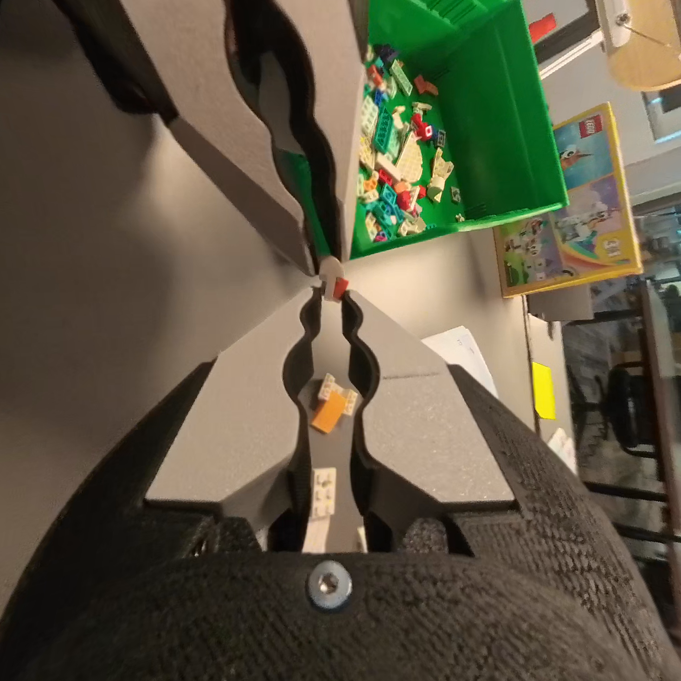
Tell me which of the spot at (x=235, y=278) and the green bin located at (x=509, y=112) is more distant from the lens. The green bin located at (x=509, y=112).
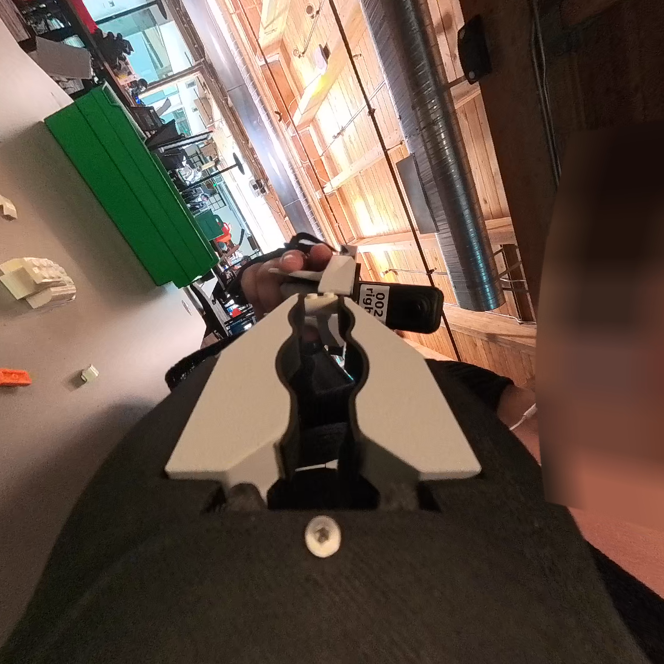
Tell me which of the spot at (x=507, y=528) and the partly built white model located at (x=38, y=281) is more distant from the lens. The partly built white model located at (x=38, y=281).
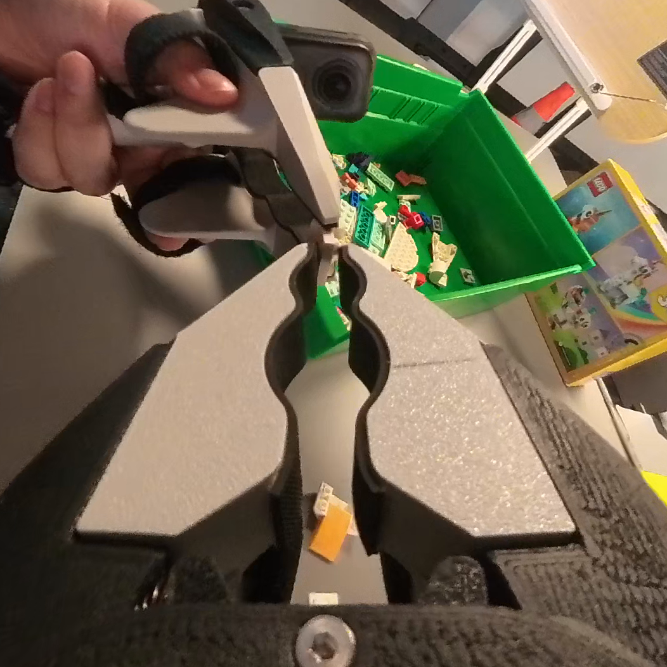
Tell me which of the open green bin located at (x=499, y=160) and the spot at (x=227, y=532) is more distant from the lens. The open green bin located at (x=499, y=160).
